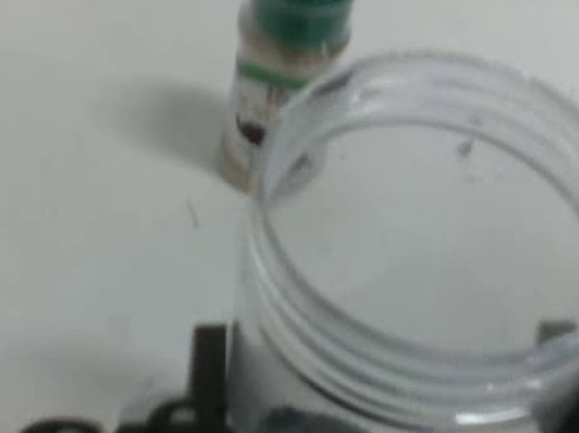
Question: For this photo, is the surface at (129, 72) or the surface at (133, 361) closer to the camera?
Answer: the surface at (133, 361)

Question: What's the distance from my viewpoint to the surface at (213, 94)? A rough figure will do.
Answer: 39 cm

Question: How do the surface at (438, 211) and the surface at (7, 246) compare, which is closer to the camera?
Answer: the surface at (438, 211)

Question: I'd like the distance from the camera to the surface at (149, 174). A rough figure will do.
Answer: 36 cm

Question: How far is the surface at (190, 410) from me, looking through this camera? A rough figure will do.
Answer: 14 cm

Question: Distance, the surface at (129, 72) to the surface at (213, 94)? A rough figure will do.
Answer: 4 cm

